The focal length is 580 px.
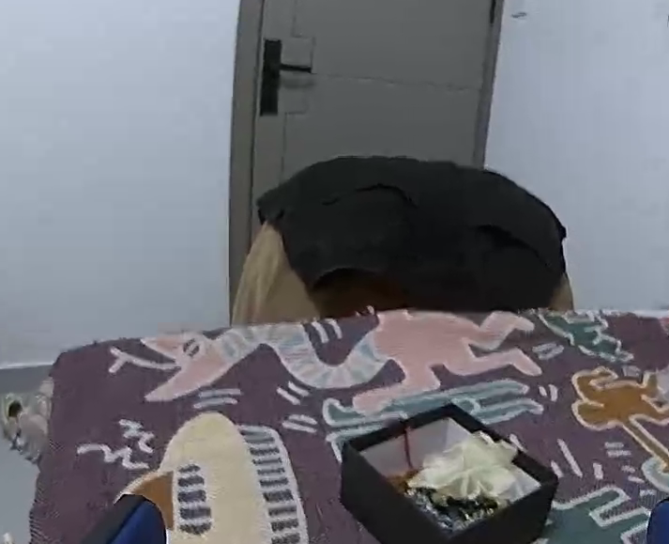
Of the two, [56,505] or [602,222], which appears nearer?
[56,505]

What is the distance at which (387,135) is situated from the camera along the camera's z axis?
6.204 ft

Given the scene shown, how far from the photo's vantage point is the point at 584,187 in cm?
149.1

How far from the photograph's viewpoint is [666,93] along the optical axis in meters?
1.163

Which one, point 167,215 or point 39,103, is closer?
point 39,103

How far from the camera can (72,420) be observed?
18.68 inches

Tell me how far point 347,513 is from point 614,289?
123.2 centimetres

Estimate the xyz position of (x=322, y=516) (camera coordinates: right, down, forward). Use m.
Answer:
(-0.012, 0.176, 0.394)

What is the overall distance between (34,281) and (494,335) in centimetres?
155.6

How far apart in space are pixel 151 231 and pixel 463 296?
1223mm

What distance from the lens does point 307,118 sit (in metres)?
1.793

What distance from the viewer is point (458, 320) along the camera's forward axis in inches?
26.35

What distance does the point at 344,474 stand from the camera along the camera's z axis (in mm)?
396

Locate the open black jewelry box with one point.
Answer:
(446, 506)

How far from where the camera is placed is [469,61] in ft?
6.159

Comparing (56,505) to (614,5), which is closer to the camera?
(56,505)

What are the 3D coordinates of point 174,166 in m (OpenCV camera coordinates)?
(-0.497, -0.329, 1.731)

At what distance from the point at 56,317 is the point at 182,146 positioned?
693mm
